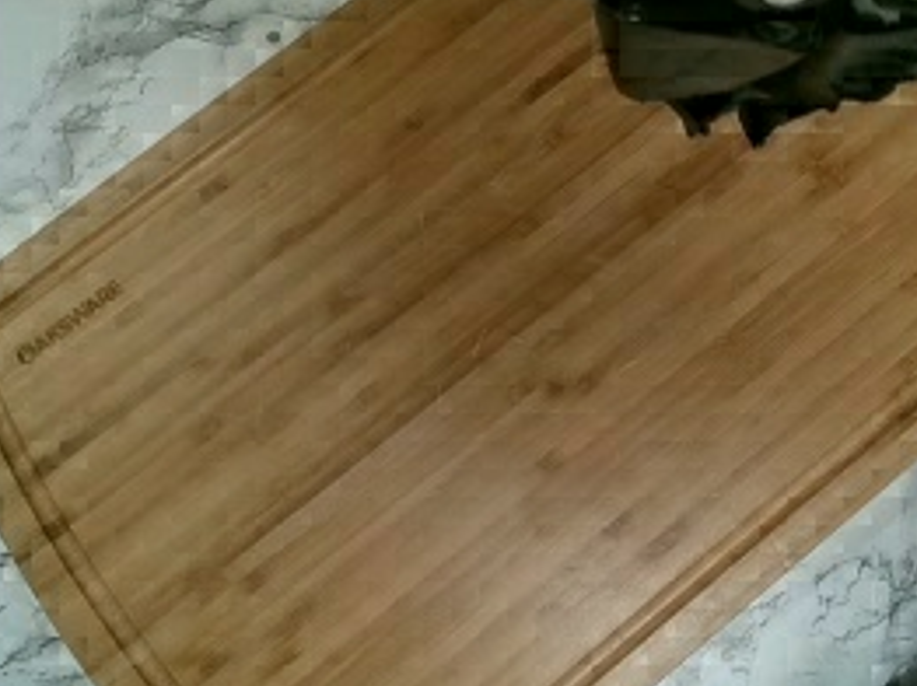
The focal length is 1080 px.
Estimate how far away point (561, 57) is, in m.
0.455
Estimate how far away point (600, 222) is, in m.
0.438
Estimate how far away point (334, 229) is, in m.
0.443
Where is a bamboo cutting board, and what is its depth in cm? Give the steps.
Position in the image: (481, 418)
Endpoints: (290, 47), (723, 624)
Size in the image = √((723 − 290)² + (624 − 47)²) = 721 px
Real size ≈ 29.5 cm
Depth = focal length × real size ÷ size in the image = 1080 × 29.5 ÷ 721 = 44.2 cm
